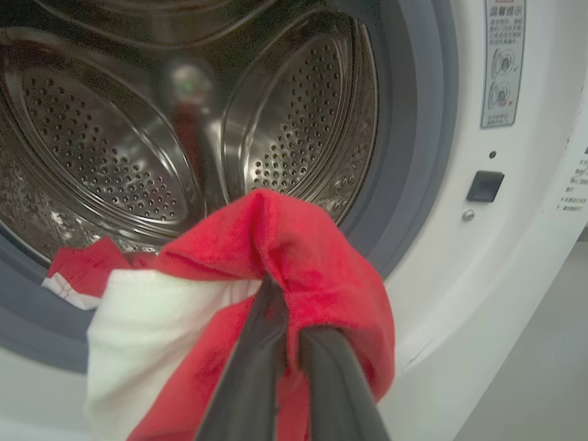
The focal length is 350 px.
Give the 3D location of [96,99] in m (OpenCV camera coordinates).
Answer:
(-0.262, -0.160, 0.446)

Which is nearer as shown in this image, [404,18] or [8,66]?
[404,18]

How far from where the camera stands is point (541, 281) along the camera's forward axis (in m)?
0.277

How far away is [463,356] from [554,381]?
0.571 m

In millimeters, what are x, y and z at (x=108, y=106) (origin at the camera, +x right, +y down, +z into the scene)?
(-252, -155, 457)

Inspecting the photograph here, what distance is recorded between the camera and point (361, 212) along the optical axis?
0.269 metres

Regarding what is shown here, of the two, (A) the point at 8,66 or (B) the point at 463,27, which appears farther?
(A) the point at 8,66

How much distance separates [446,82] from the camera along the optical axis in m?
0.195

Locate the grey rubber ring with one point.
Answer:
(418, 149)

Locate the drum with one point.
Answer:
(122, 149)

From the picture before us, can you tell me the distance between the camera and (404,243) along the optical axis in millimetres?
246

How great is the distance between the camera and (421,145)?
21.2cm

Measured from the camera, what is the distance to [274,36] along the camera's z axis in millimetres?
449

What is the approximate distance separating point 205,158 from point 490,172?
402 mm

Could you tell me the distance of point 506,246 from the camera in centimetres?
25.5

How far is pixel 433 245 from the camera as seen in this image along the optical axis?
25.4cm

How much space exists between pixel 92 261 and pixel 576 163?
0.364 m

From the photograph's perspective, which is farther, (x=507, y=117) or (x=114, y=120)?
(x=114, y=120)

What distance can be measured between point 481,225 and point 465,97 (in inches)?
3.87
